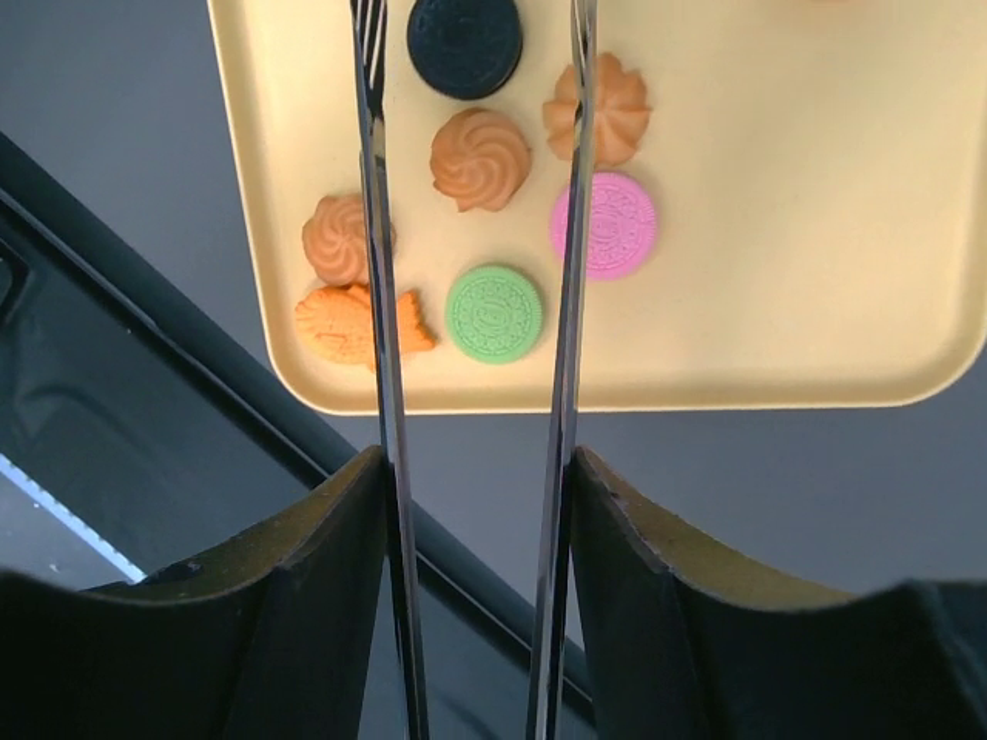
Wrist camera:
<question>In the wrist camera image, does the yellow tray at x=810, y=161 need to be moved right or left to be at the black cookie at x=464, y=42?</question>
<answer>Left</answer>
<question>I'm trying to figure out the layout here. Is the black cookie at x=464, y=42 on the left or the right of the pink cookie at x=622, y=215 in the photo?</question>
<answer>Left</answer>
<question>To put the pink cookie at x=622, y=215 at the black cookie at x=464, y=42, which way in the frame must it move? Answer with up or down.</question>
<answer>Up</answer>
